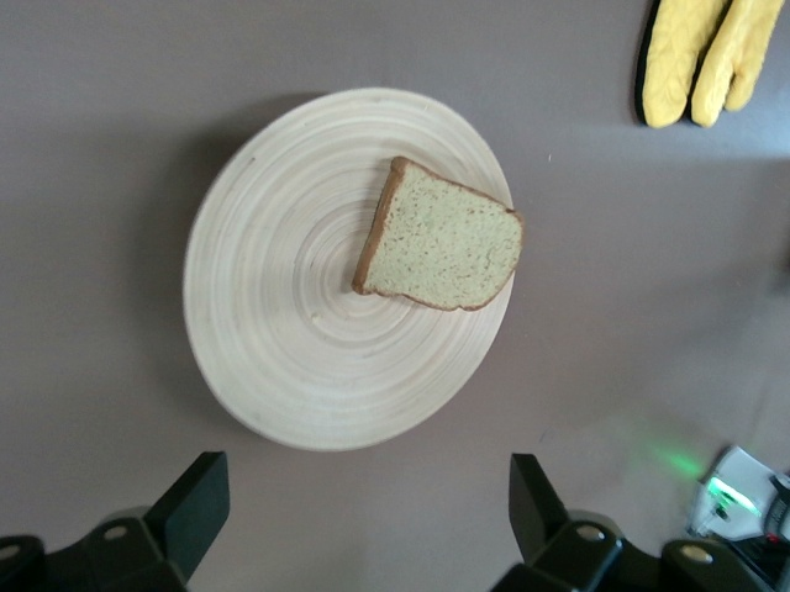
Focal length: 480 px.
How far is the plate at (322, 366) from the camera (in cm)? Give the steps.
Actual size ~ 29.3 cm
Edges: (348, 91), (348, 448)
Apparent size = 448 - 91 = 357 px
Distance from the camera = focal length * actual size / apparent size = 480 * 29.3 / 357 = 39.4 cm
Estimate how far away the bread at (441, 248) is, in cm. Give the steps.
Actual size ~ 10.8 cm
Edges: (423, 304), (463, 185)
Apparent size = sqrt((463 - 423)**2 + (304 - 185)**2) = 126 px
Distance from the camera = focal length * actual size / apparent size = 480 * 10.8 / 126 = 41.1 cm
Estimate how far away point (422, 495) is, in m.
0.558
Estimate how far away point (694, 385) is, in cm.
88.3
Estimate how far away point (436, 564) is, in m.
0.613
